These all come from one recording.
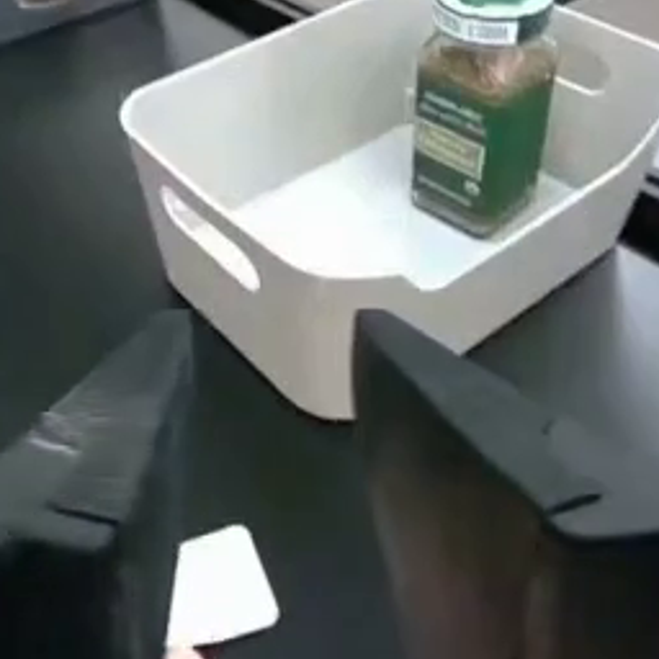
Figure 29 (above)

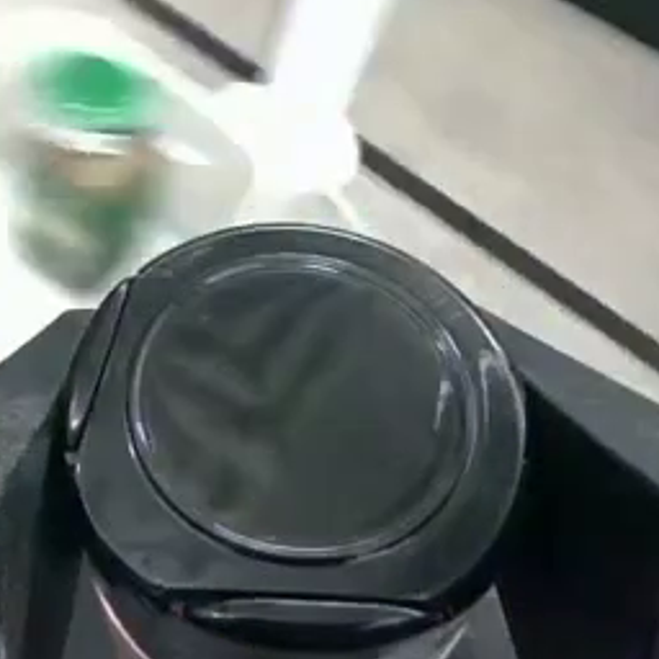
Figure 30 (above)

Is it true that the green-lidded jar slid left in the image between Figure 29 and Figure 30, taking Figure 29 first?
yes
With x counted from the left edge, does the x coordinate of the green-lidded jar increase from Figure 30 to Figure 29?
yes
